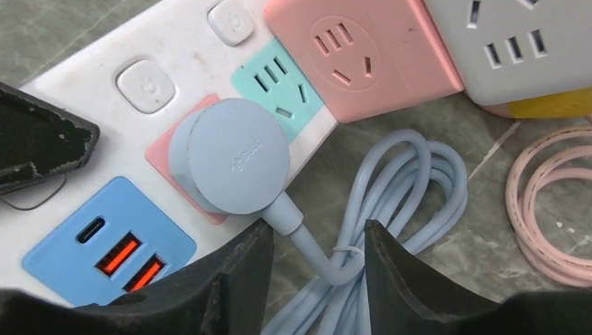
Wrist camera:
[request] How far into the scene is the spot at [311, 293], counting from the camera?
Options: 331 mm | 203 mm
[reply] 203 mm
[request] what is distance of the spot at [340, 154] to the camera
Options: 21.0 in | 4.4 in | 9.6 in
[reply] 9.6 in
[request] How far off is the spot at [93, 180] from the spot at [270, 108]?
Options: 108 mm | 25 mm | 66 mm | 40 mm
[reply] 66 mm
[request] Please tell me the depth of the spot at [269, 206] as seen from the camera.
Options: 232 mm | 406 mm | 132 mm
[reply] 132 mm
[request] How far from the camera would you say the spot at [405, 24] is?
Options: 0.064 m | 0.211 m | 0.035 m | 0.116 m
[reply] 0.116 m
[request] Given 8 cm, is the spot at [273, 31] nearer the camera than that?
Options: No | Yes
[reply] No
